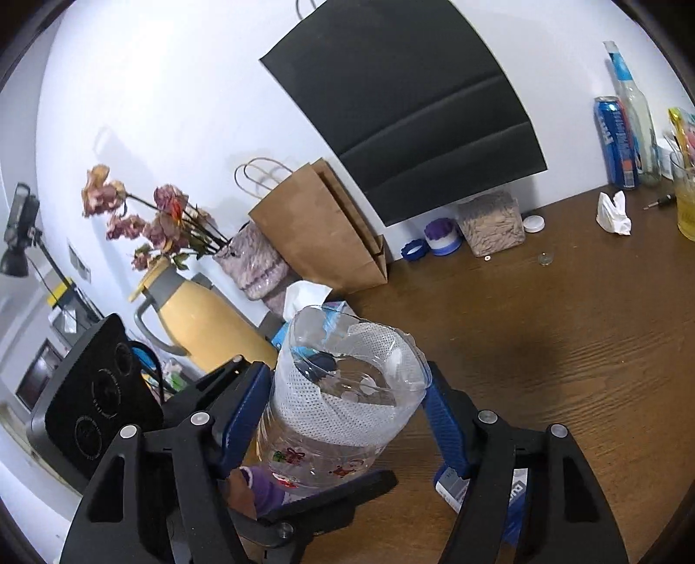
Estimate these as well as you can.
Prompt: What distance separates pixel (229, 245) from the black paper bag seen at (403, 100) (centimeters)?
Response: 42.9 centimeters

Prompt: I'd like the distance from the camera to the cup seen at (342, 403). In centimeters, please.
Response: 8.5 centimeters

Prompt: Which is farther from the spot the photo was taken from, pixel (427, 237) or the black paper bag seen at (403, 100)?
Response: pixel (427, 237)

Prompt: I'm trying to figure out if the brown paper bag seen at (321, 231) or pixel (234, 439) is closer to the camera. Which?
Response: pixel (234, 439)

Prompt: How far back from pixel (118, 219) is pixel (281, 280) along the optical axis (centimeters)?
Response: 21.4 centimeters

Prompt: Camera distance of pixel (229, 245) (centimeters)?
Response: 51.6 centimeters

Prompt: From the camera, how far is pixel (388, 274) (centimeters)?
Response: 52.3 centimeters

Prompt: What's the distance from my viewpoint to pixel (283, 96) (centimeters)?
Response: 37.0 centimeters

